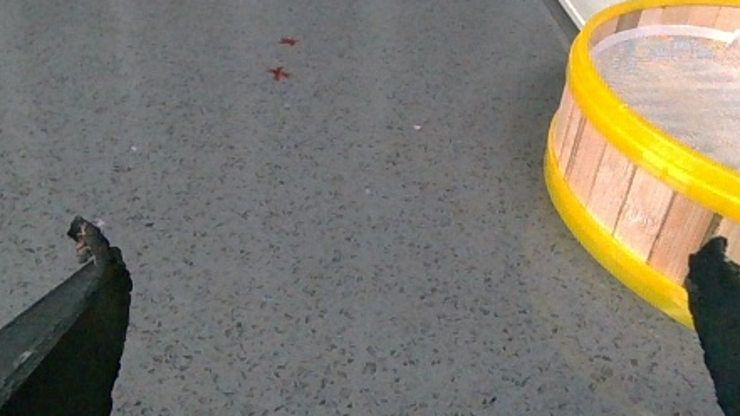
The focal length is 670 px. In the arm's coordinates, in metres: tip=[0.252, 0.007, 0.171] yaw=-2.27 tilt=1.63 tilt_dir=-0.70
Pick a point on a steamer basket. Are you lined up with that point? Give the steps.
Steamer basket: pixel (640, 197)
Where the gripper would land if it went straight down: below the image
Offset right in the image ~ 0.105 m
Offset up in the image ~ 0.131 m
Image right, in the arm's axes = (cos(yaw), sin(yaw)) = (cos(-2.27), sin(-2.27)) = (-0.644, -0.765)
Image up, in the arm's axes = (-sin(yaw), cos(yaw)) = (0.765, -0.644)
Move = offset right * image right + offset up * image up = 0.105 * (-0.644, -0.765) + 0.131 * (0.765, -0.644) = (0.033, -0.165) m
New position = tip + move = (0.252, 0.007) + (0.033, -0.165) = (0.285, -0.158) m
Distance to move = sqrt(0.033**2 + (-0.165)**2) = 0.168 m
Lined up (within 0.02 m)? 0.168 >= 0.02, so no
